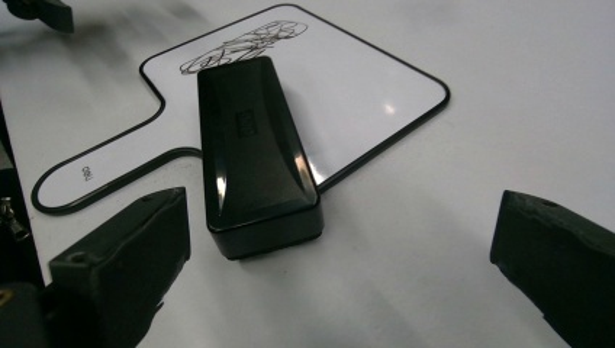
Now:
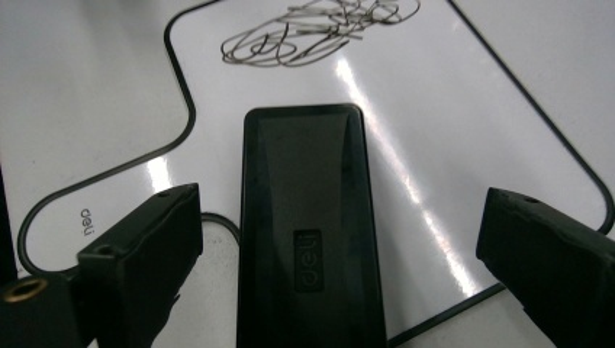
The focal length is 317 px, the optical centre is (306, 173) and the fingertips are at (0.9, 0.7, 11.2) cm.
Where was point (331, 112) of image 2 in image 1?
[250, 61]
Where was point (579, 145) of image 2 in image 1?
[422, 69]
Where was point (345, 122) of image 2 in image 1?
[260, 64]
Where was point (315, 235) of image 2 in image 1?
[249, 112]
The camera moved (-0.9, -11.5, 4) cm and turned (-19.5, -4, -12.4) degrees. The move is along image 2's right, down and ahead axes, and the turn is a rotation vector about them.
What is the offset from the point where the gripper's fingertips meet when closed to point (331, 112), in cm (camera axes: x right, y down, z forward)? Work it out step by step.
In image 1: (250, 61)
Lens distortion: small
With the camera's turn undone = (250, 61) rotated by (19.5, 4, 12.4) degrees = (307, -91)
Disparity in y = -91 - 112 = -203 px
Pixels from centre = -91 - 173 = -264 px
Depth = (focal length · move down - pixels from centre · move ahead) / disparity = (317 · (-11.5) - (-264) · 4) / (-203) = (-3645.5 - (-1056)) / (-203) = -2589.5 / (-203) = 12.8 cm
Right of the camera = (x - centre x) · depth / focal length = (331 - 306) · 12.8 / 317 = 1.0 cm
Down from the camera = (y - centre y) · depth / focal length = (112 - 173) · 12.8 / 317 = -2.5 cm
From the fingertips = (right, down, depth) - fingertips = (1.0, -2.5, 12.8) - (0.9, 0.7, 11.2) = (0.1, -3.2, 1.6) cm
Between the fingers? no
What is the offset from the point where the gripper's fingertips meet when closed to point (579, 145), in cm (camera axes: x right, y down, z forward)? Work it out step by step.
In image 1: (422, 69)
Lens distortion: small
With the camera's turn undone = (422, 69) rotated by (19.5, 4, 12.4) degrees = (510, -38)
Disparity in y = -38 - 145 = -183 px
Pixels from centre = -38 - 173 = -211 px
Depth = (focal length · move down - pixels from centre · move ahead) / disparity = (317 · (-11.5) - (-211) · 4) / (-183) = (-3645.5 - (-844)) / (-183) = -2801.5 / (-183) = 15.3 cm
Right of the camera = (x - centre x) · depth / focal length = (579 - 306) · 15.3 / 317 = 13.2 cm
Down from the camera = (y - centre y) · depth / focal length = (145 - 173) · 15.3 / 317 = -1.4 cm
From the fingertips = (right, down, depth) - fingertips = (13.2, -1.4, 15.3) - (0.9, 0.7, 11.2) = (12.3, -2.1, 4.1) cm
Between the fingers? no
